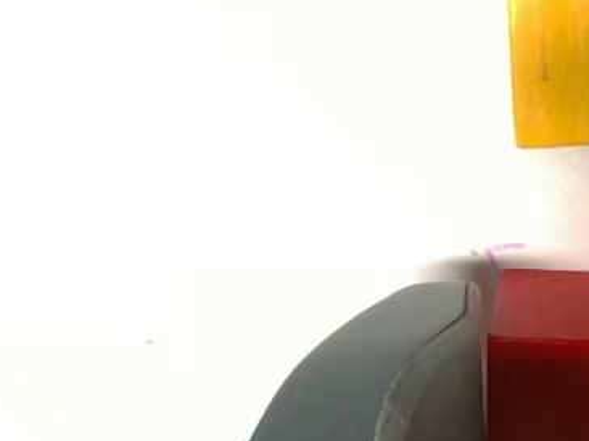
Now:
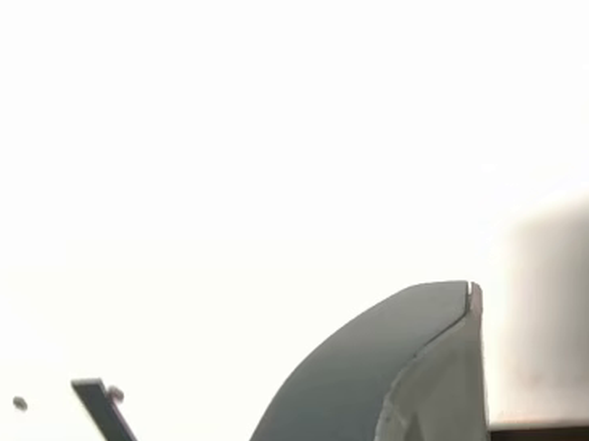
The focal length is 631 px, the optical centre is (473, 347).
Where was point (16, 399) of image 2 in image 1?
out of view
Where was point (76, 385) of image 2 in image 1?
out of view
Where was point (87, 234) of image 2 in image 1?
out of view
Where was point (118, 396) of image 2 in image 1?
out of view
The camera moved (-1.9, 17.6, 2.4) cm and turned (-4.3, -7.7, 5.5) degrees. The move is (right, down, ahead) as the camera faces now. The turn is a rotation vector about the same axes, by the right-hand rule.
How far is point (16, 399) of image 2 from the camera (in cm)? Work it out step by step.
Same point in image 1: out of view, so can't triangulate
Depth ≈ 33.4 cm
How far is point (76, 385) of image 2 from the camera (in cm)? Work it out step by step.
Same point in image 1: out of view, so can't triangulate
Depth ≈ 31.9 cm
